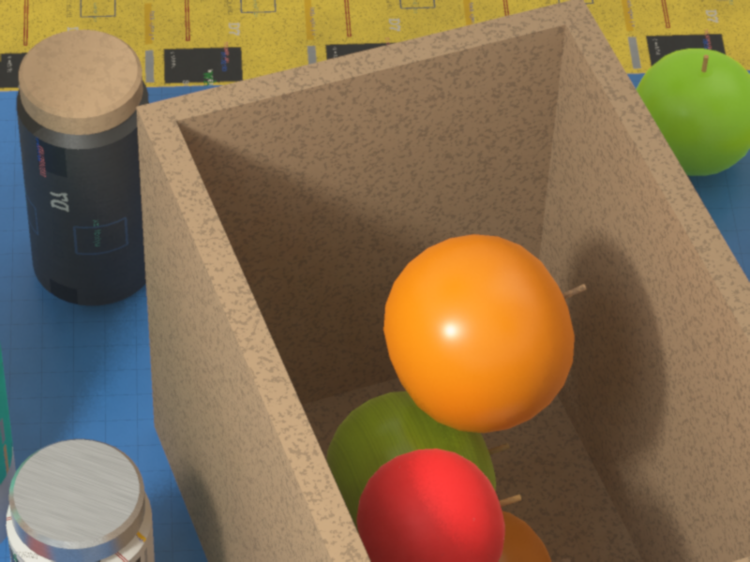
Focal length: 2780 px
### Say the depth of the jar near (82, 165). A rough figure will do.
1.3 m.

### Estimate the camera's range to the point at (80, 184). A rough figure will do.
1.3 m.

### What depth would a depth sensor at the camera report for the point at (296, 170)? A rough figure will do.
1.2 m.

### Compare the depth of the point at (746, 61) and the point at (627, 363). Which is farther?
The point at (746, 61).

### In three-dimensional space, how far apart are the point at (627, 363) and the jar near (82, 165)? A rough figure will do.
0.3 m.

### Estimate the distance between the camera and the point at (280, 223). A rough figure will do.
1.2 m.

